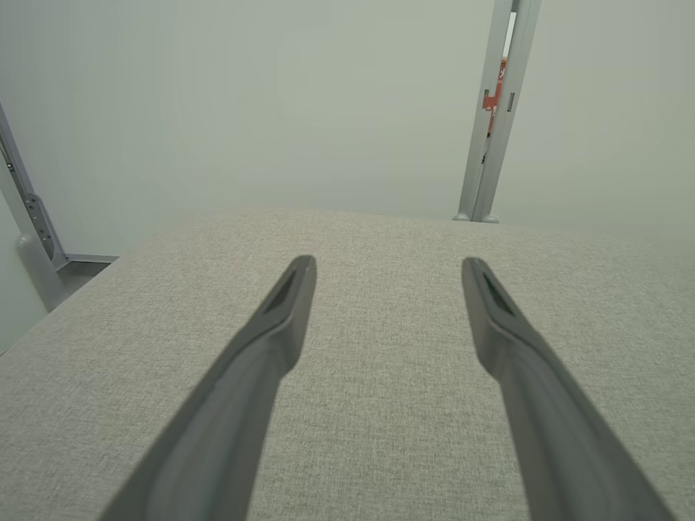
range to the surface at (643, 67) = 578 millimetres
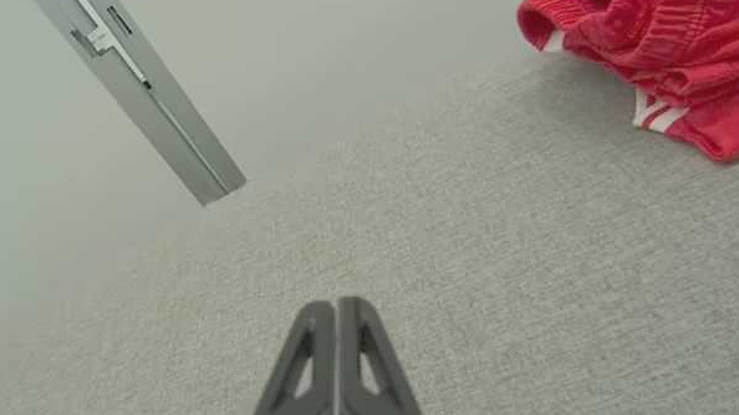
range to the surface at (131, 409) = 294 millimetres
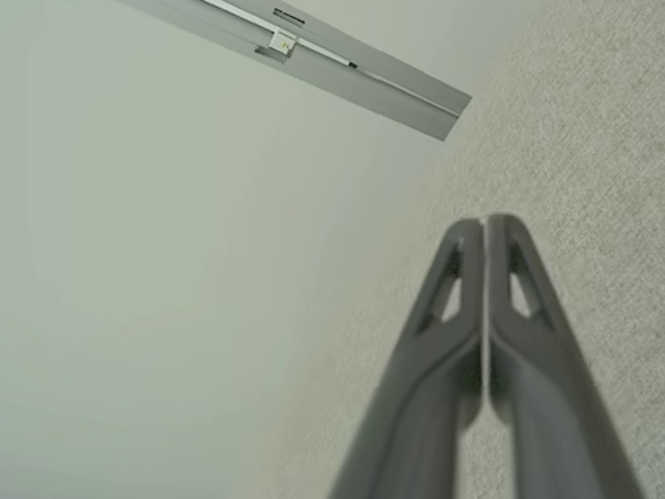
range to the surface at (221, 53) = 768 millimetres
